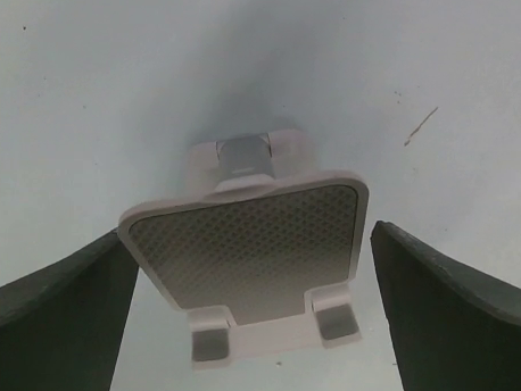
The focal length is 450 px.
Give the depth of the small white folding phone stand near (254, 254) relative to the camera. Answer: I'd estimate 133 mm.
